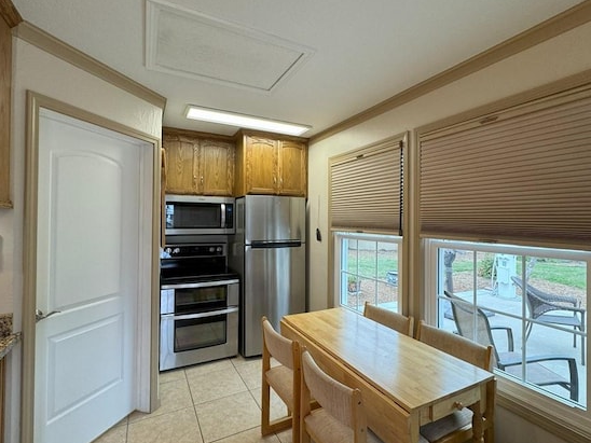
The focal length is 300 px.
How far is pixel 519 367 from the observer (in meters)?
1.72

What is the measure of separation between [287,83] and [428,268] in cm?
170

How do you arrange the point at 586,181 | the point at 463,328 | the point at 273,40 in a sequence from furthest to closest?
1. the point at 463,328
2. the point at 273,40
3. the point at 586,181

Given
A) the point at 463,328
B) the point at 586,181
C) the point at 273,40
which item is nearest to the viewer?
the point at 586,181

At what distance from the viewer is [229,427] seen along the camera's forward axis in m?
2.21

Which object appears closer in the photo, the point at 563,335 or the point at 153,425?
the point at 563,335

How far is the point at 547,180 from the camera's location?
58.5 inches

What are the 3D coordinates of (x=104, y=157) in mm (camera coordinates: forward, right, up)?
(2121, -1347, 449)

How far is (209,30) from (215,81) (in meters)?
0.58

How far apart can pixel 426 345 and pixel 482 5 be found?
5.79 ft

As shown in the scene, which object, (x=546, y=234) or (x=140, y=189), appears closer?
(x=546, y=234)

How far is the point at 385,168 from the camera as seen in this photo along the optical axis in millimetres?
2503

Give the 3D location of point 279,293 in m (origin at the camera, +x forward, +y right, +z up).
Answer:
(3.40, -0.18, -0.81)

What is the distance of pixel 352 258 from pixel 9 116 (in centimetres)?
273

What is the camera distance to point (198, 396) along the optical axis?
260cm

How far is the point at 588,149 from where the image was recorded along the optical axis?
1.36m

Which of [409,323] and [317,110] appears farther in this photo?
[317,110]

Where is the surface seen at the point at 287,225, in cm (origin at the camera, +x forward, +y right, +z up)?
(345, -9, -5)

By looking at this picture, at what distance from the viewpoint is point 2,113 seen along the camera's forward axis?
1.45 meters

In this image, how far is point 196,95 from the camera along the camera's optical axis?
239cm

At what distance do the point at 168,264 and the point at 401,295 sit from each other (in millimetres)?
2465

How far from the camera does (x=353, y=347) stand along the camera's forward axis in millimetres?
1748

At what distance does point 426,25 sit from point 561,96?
739 mm
